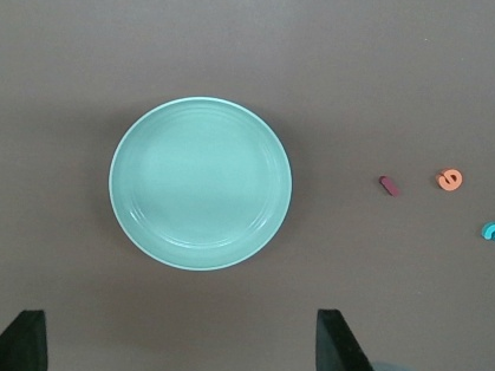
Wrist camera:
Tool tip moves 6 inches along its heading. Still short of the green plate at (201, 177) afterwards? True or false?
true
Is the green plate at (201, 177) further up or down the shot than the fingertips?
up
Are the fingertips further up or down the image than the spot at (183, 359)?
up
